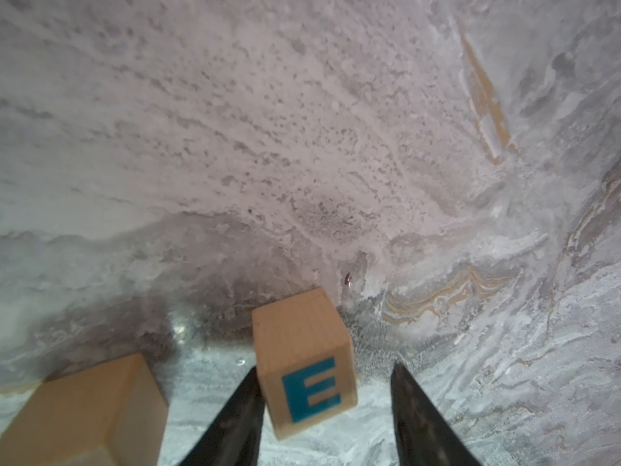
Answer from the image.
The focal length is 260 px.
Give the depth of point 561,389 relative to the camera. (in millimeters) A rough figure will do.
199 millimetres
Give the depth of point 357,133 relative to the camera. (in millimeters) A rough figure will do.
90 millimetres
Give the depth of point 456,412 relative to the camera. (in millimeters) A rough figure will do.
165 millimetres
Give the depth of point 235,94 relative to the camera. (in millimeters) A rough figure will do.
78 millimetres
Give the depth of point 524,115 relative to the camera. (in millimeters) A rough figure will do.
107 millimetres
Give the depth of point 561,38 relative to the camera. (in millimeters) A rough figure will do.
99 millimetres
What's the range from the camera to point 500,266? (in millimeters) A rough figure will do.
133 millimetres
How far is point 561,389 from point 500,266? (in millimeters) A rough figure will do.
159 millimetres
